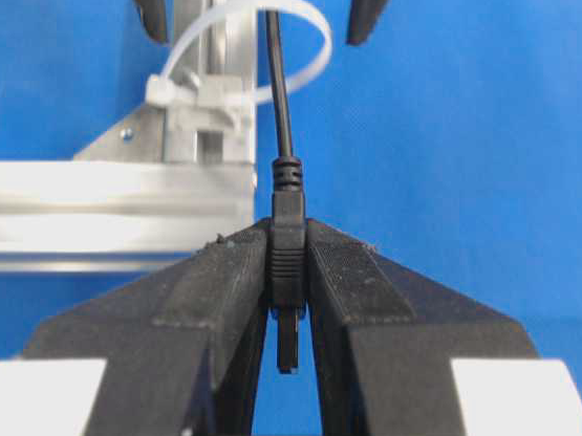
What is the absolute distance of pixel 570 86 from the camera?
0.857 feet

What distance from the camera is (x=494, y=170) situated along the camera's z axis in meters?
0.245

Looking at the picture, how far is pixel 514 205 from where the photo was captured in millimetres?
240

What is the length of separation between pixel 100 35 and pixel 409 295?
204mm

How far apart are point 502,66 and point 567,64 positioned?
0.088ft

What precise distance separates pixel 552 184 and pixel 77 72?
0.180 meters

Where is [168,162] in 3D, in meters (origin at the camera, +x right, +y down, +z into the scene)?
(-0.038, -0.017, 0.207)

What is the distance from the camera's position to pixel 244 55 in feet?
0.731

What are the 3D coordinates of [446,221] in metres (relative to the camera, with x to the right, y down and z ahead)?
(0.055, 0.001, 0.236)

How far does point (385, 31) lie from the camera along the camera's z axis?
0.867 ft

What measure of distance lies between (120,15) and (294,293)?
162 millimetres

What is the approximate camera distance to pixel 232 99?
8.20 inches

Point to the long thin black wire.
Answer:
(276, 89)

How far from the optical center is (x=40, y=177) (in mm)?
200

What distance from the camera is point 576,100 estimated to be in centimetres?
25.9

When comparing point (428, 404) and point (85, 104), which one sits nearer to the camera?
point (428, 404)

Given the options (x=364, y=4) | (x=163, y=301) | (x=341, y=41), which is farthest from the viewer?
(x=341, y=41)

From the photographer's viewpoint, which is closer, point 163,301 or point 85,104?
point 163,301
